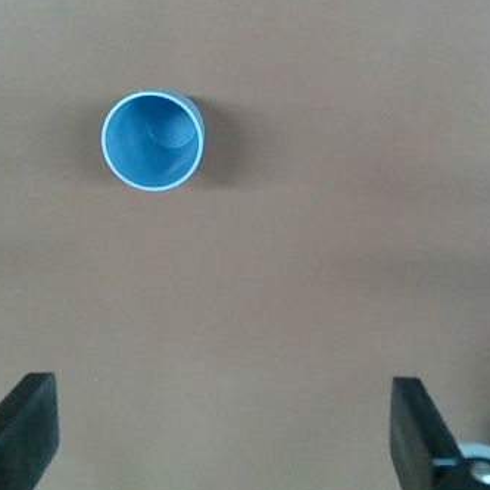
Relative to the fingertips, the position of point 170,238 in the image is higher.
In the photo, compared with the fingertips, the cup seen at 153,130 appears higher.
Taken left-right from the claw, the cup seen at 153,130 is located 0.09 m left.
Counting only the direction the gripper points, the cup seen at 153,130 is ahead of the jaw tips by 0.39 m.
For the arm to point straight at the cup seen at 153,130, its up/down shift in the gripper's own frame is 0.07 m up.
